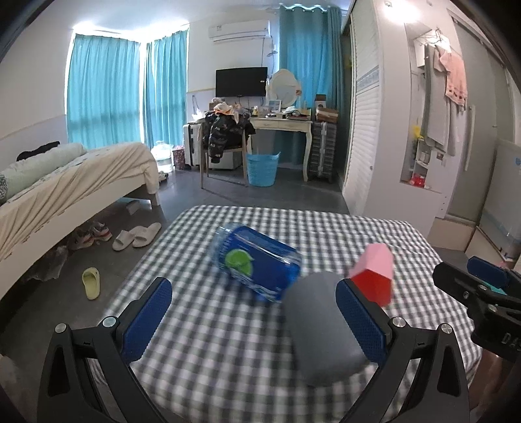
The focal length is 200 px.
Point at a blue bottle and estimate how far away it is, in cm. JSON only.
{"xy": [257, 262], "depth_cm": 21.8}
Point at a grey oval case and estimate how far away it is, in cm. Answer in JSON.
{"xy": [322, 329], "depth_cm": 13.7}
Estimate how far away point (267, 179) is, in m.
2.007
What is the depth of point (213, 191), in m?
1.921
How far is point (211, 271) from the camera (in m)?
0.281
